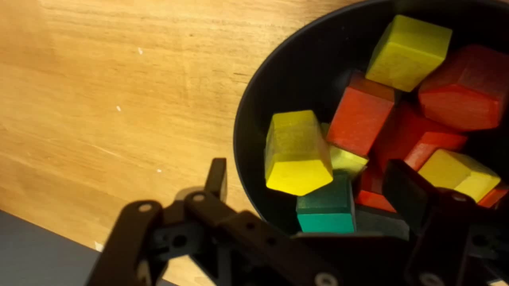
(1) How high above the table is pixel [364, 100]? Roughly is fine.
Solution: approx. 4 cm
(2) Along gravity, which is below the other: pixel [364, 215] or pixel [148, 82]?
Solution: pixel [148, 82]
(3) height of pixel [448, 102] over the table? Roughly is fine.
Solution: approx. 4 cm
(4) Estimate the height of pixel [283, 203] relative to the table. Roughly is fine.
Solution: approx. 5 cm
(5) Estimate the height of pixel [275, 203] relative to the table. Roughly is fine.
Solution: approx. 5 cm
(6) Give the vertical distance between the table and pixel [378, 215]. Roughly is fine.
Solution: approx. 5 cm
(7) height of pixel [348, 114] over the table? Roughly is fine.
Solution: approx. 4 cm
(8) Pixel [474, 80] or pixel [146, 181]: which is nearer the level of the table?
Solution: pixel [146, 181]
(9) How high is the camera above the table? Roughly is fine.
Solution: approx. 20 cm
